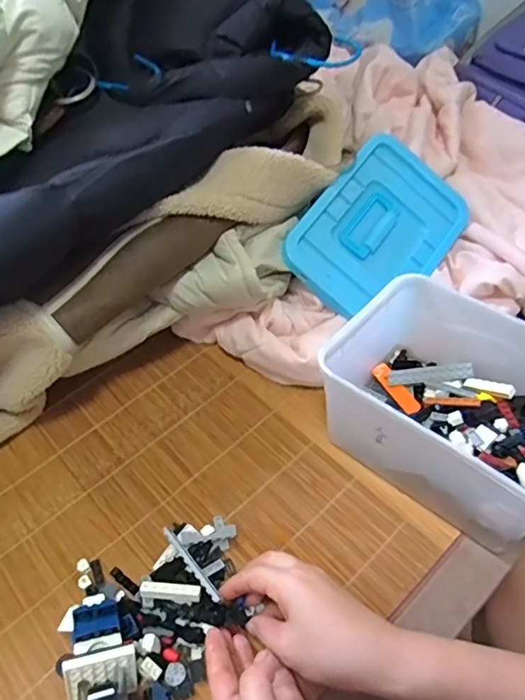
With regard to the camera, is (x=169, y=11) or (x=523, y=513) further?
(x=169, y=11)

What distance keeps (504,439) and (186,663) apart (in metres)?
0.31

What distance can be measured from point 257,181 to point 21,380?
0.29 metres

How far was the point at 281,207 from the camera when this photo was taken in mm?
545

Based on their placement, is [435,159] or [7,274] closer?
[7,274]

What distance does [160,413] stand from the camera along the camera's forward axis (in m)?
0.54

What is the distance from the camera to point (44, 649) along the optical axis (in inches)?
15.58

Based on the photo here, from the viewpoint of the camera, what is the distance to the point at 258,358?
53.6 centimetres

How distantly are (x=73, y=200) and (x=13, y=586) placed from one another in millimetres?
327

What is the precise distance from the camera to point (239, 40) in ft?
1.91

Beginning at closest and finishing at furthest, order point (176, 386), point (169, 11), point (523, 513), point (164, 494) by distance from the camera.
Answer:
point (523, 513) → point (164, 494) → point (176, 386) → point (169, 11)

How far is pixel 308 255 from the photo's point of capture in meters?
0.55

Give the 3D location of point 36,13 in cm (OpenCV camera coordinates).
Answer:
(-19.0, -28.2, 46.4)

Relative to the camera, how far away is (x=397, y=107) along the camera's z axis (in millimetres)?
716

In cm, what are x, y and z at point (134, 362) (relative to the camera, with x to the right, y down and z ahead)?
(-14.5, 1.6, 58.8)

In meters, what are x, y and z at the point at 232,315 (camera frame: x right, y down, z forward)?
(-0.033, -0.036, 0.563)

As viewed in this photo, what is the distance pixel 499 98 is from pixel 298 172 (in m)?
0.35

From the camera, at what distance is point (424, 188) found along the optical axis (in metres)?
0.61

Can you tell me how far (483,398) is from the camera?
0.45 meters

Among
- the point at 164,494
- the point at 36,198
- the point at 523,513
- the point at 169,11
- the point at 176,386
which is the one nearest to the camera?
the point at 523,513

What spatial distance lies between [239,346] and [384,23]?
0.70 metres

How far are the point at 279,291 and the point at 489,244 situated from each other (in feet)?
0.81

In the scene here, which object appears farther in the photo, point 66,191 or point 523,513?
point 66,191
